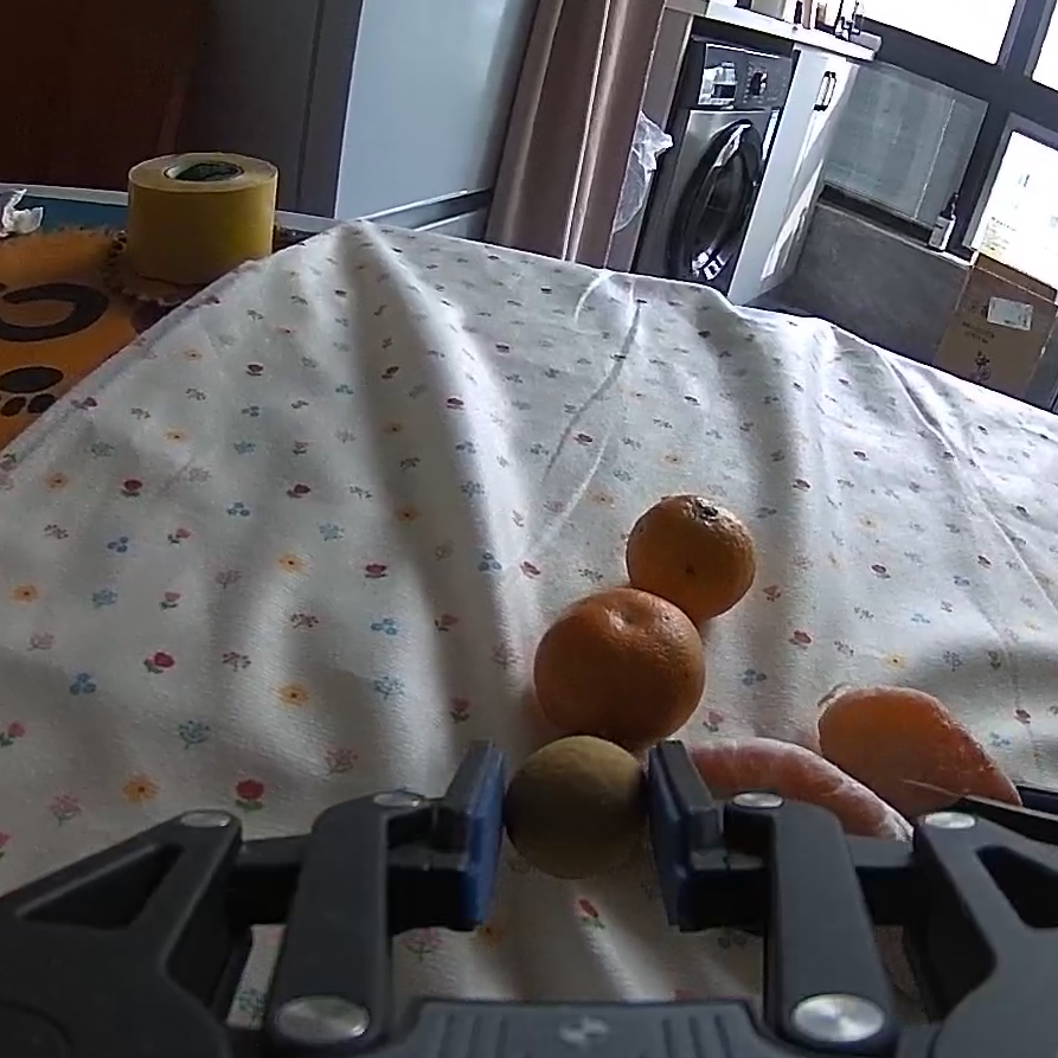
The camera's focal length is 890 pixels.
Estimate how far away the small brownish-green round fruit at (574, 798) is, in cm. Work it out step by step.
Real size ≈ 2.3 cm
Opposite edges: (574, 737), (574, 877)
Apparent size = 877 - 737 = 140 px
Distance from the camera = focal length × real size / apparent size = 890 × 2.3 / 140 = 14.6 cm
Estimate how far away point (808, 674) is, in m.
0.26
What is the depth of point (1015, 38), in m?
2.12
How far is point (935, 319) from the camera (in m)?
2.54
